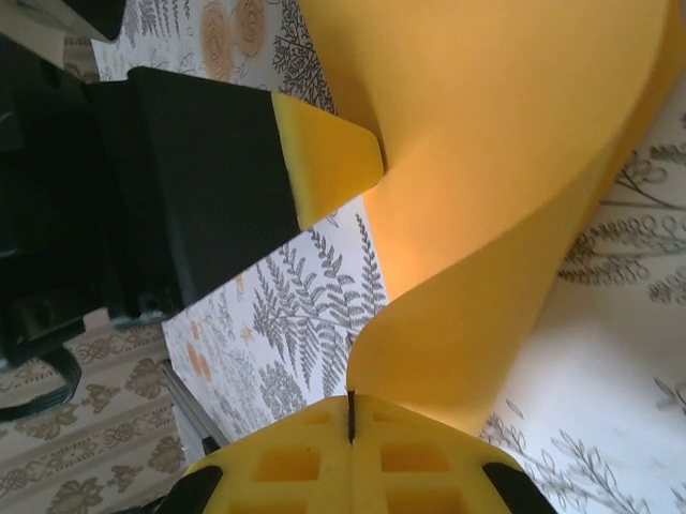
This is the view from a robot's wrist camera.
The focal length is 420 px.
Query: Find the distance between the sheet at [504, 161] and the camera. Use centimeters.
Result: 9.7
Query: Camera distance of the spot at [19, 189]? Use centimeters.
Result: 8.2
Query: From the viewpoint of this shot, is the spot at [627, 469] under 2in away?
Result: no
